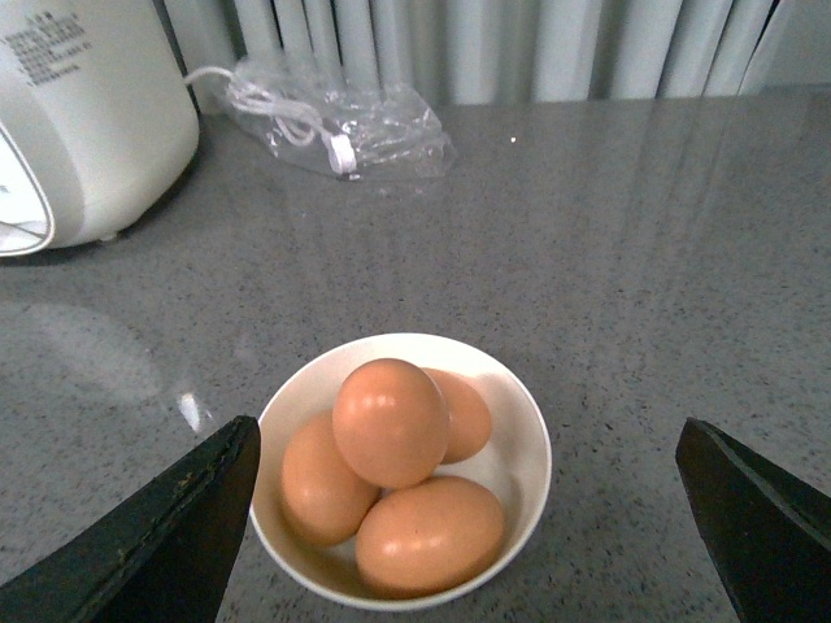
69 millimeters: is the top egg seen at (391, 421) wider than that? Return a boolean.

false

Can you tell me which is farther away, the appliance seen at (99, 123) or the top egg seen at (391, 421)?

appliance

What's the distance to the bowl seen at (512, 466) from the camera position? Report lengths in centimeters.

21.5

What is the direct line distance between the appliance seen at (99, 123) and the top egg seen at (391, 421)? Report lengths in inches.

11.7

